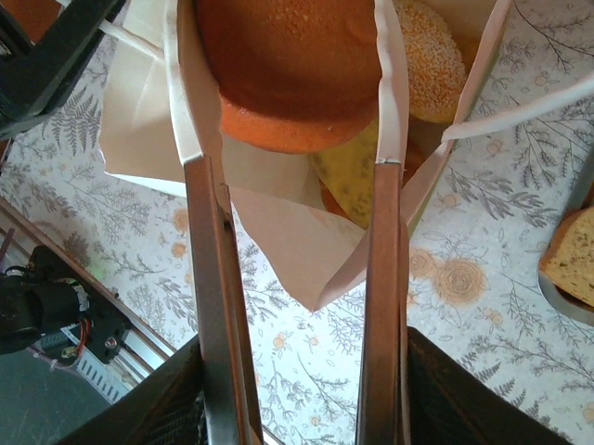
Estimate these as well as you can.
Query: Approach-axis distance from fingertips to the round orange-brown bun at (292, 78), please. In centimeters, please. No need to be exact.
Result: 6
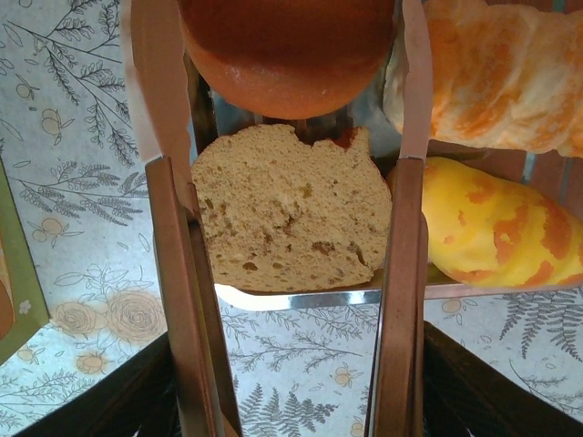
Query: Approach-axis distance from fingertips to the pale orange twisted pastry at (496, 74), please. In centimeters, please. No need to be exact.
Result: 8
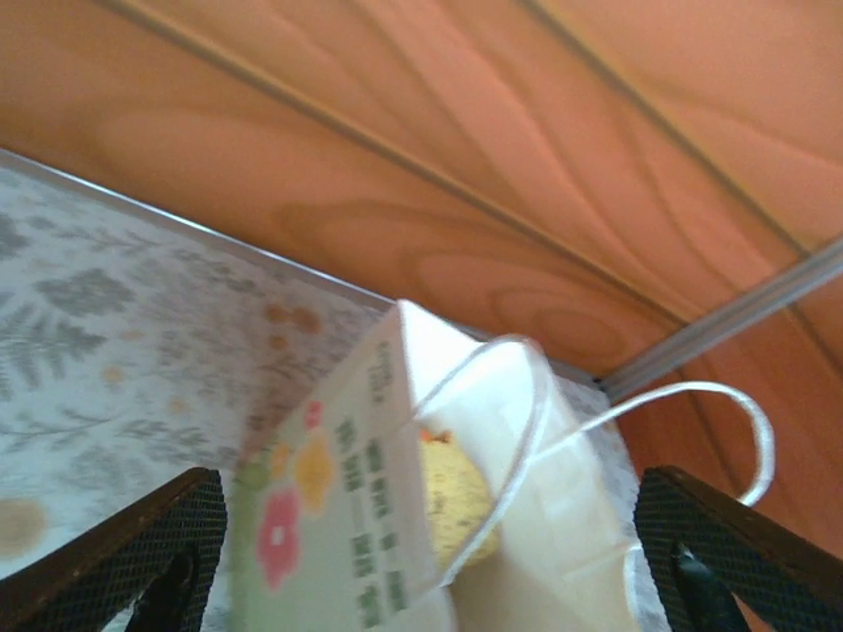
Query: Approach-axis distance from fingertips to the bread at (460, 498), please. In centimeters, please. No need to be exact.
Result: 18
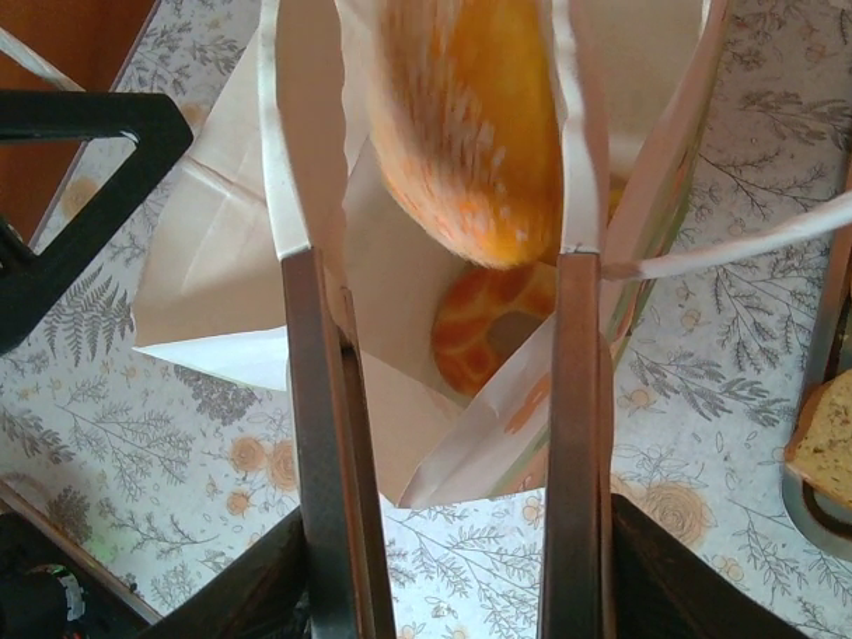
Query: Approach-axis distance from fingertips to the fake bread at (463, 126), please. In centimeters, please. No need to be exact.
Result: 7
